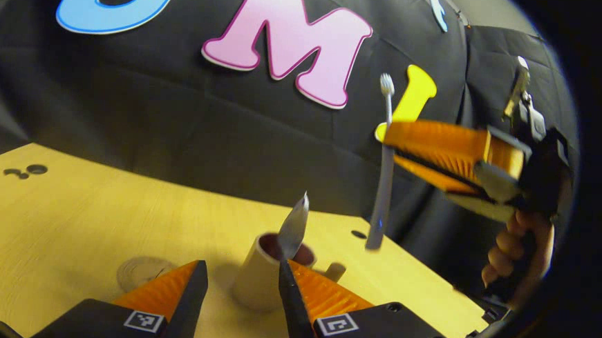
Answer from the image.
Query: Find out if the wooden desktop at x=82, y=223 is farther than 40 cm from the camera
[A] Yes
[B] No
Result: [B] No
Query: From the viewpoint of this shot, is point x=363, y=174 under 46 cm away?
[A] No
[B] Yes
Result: [A] No
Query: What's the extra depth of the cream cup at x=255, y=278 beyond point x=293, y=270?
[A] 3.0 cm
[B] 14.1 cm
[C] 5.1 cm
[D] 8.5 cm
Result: [D] 8.5 cm
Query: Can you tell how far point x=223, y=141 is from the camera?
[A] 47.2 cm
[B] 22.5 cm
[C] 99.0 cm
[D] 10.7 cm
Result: [A] 47.2 cm
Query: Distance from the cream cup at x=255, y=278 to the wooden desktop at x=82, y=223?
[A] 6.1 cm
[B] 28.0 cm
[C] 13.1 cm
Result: [B] 28.0 cm
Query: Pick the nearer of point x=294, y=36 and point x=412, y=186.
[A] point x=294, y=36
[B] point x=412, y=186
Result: [A] point x=294, y=36
